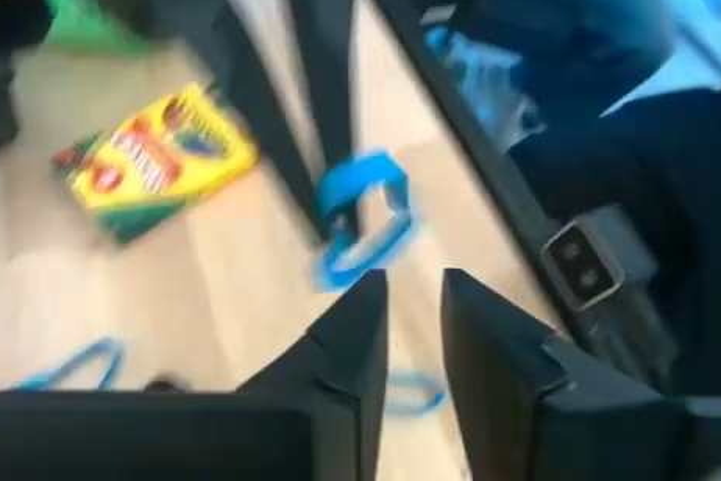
[INFO] Euclidean distance to the yellow-and-green crayon box @ (144, 169) from fingertips: 0.24m.
